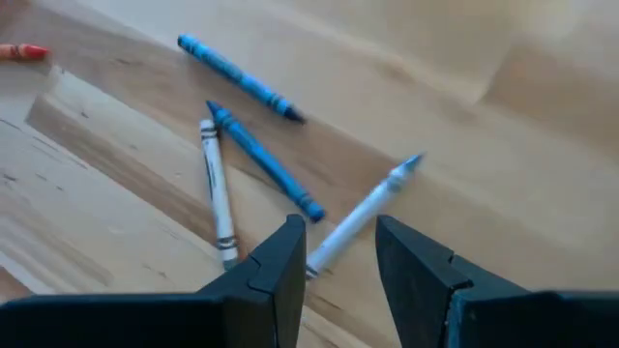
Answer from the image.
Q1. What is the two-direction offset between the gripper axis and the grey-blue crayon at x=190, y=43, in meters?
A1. 0.084 m left, 0.063 m up

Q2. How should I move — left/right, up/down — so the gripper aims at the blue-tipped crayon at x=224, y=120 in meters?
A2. 0.061 m left, 0.022 m up

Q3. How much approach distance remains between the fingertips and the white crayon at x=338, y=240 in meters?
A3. ~0.041 m

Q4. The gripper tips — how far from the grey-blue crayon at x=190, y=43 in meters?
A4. ~0.145 m

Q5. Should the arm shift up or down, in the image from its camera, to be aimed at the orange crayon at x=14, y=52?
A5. up

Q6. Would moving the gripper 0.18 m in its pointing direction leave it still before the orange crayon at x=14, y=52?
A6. no

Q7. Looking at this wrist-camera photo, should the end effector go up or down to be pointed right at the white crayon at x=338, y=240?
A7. down

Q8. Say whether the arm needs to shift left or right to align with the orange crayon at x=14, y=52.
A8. left

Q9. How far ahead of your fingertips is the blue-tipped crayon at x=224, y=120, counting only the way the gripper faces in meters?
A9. ~0.076 m

